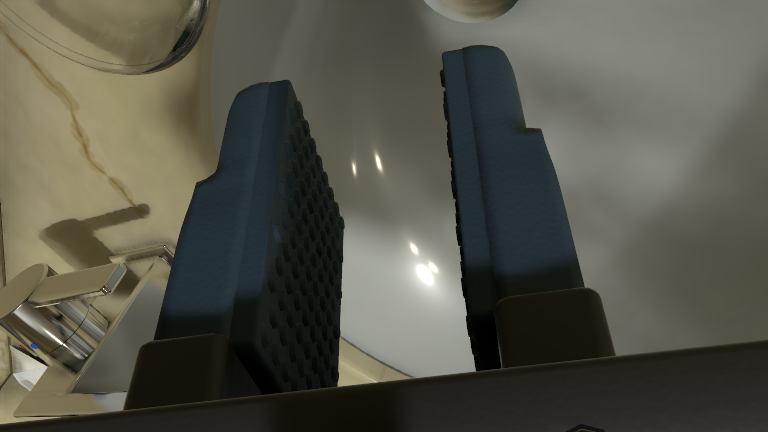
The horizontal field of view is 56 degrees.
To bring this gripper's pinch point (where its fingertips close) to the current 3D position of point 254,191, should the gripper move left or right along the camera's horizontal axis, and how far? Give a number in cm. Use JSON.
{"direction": "left", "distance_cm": 1.9}

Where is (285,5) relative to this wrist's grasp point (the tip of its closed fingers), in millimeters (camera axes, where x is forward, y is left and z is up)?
(262, 55, 103)

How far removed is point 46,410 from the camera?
0.381 meters

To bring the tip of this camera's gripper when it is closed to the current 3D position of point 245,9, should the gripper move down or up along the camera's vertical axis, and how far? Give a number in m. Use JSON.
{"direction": "up", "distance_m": 0.091}

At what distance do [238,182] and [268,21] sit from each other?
1.006 feet

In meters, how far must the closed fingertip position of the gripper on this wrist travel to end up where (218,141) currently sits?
0.285

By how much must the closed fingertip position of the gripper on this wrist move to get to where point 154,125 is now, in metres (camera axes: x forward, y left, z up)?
(0.238, 0.119, 0.034)

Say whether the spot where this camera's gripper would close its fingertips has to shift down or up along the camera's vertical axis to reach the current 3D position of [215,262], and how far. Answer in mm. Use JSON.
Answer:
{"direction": "down", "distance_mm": 18}

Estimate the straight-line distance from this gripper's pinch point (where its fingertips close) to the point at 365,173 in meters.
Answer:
0.367

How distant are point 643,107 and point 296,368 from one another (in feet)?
1.210

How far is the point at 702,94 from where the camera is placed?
397mm

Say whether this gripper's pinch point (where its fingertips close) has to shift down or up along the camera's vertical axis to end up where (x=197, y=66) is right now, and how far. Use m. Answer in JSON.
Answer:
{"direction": "up", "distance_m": 0.057}

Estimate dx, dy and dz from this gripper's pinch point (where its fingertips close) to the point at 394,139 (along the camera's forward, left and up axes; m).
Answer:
(0.357, -0.007, 0.040)

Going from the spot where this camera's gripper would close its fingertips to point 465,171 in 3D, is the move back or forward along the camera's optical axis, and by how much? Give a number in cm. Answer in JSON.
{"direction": "back", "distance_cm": 3.5}

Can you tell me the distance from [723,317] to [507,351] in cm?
41.4

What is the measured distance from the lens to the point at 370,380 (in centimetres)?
49.9

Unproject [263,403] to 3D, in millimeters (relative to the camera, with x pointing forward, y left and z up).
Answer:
(70, 12, -18)

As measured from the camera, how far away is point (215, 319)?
0.086 metres

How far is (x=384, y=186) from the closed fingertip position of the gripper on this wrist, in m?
0.373

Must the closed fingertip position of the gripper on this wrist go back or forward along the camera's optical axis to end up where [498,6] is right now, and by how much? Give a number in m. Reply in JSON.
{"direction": "forward", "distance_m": 0.259}
